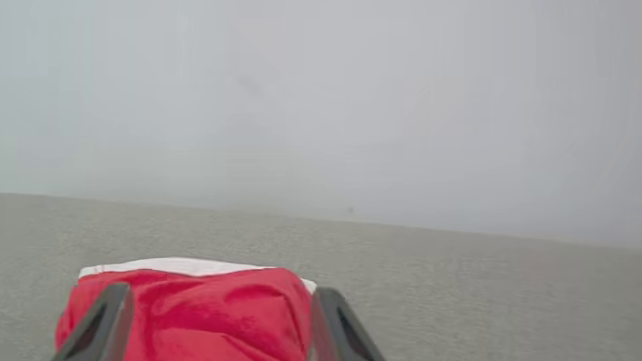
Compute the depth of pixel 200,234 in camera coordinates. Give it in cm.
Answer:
39.8 centimetres.
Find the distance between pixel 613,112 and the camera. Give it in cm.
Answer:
51.4 centimetres.
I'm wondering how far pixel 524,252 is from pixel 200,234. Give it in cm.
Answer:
25.9 centimetres.
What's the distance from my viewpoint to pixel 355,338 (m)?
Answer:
0.091 metres.
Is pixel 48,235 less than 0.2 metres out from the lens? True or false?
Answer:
False.
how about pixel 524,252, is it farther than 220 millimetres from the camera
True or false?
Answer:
True.
